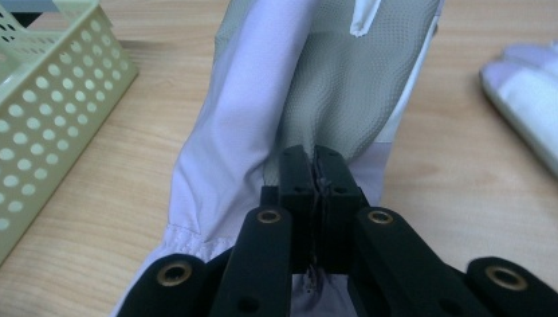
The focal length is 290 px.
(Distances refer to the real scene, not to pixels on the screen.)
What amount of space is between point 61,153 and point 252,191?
21.5cm

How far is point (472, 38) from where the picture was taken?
0.897 feet

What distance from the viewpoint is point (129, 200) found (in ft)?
0.795

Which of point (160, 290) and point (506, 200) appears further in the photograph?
point (506, 200)

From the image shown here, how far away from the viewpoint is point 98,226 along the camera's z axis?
0.767 ft

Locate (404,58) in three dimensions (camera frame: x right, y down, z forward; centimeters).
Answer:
(5.5, -4.4, 12.8)

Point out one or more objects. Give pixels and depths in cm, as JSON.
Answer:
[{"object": "glove", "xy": [297, 83], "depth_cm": 14.8}]

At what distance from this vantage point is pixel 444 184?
0.203 metres

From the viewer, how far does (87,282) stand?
8.27 inches

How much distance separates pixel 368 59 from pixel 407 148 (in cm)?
11.0

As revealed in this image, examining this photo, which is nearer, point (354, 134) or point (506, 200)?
point (354, 134)

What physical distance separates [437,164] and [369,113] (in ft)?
0.362

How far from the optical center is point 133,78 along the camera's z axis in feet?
1.069

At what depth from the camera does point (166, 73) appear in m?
0.326

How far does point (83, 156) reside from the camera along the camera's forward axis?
0.912ft

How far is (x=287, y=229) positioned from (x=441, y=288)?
32mm

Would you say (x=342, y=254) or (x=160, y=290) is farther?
(x=342, y=254)

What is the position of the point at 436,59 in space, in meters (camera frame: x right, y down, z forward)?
(0.145, -0.090, 0.266)
